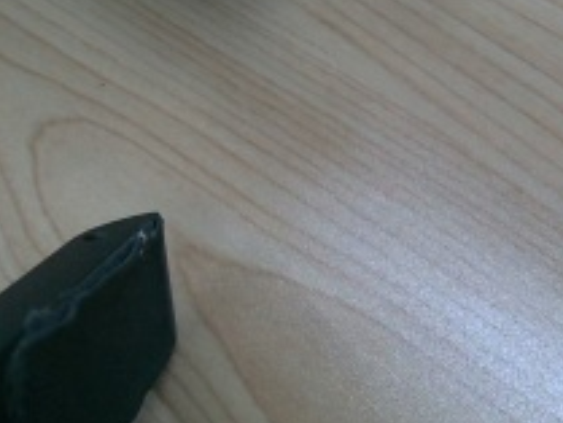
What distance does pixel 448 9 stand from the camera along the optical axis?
0.125m

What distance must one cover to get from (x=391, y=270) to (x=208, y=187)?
0.038 m

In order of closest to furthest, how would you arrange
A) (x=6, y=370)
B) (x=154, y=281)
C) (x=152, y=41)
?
(x=6, y=370) → (x=154, y=281) → (x=152, y=41)

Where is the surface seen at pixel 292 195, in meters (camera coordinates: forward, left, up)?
(0.111, -0.002, 0.003)

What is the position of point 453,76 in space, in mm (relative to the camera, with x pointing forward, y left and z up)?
(116, -36, 28)

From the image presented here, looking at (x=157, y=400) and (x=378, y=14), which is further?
(x=378, y=14)

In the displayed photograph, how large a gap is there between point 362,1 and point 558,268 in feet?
0.240

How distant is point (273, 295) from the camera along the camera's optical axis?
0.338 ft

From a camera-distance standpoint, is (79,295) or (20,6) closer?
(79,295)

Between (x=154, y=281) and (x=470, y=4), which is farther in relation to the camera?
(x=470, y=4)

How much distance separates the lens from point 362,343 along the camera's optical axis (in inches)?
3.80

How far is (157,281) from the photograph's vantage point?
8.6cm

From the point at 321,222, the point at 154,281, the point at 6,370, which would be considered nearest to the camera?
the point at 6,370

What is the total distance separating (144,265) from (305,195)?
3.7 cm

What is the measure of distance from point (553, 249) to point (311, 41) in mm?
67

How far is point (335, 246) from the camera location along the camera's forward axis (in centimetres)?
10.5

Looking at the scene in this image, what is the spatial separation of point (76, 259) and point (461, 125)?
0.072 meters

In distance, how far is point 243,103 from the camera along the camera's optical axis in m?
0.122

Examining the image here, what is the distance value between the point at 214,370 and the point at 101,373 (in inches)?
1.07

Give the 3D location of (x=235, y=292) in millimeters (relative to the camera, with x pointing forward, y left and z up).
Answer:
(105, 7, -14)

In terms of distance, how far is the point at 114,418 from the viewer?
0.078 m

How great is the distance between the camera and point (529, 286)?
0.312 ft

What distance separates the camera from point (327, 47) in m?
0.125
